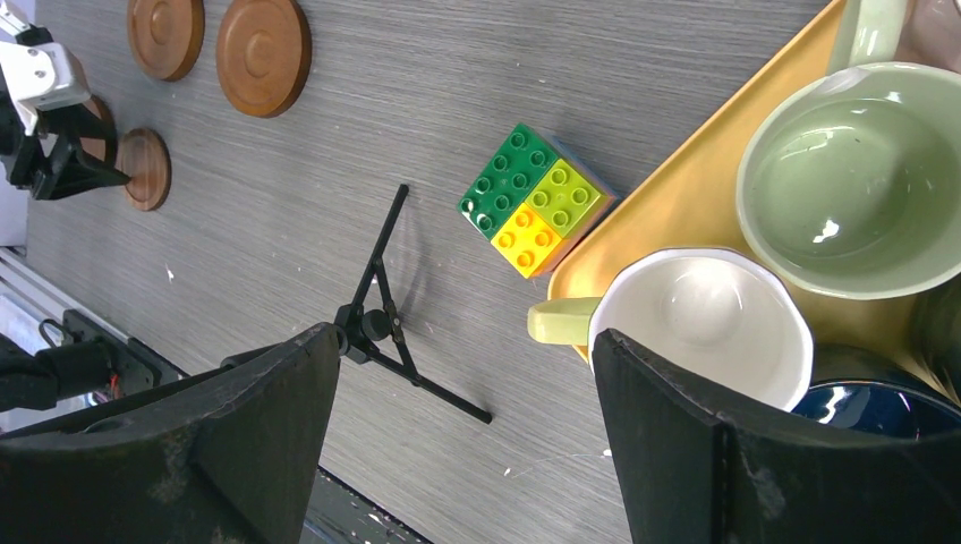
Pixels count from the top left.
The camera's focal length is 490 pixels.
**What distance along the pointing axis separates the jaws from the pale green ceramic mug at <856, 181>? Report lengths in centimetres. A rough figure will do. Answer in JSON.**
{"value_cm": 12}

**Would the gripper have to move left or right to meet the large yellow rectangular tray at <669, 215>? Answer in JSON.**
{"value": "right"}

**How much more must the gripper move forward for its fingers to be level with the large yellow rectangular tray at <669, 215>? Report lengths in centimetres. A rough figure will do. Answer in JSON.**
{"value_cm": 14}

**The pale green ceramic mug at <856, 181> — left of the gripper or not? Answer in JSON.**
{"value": false}

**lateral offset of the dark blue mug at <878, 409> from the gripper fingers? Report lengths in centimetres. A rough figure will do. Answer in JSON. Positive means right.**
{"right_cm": 22}

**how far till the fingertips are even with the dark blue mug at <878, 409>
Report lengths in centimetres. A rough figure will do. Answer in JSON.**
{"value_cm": 3}

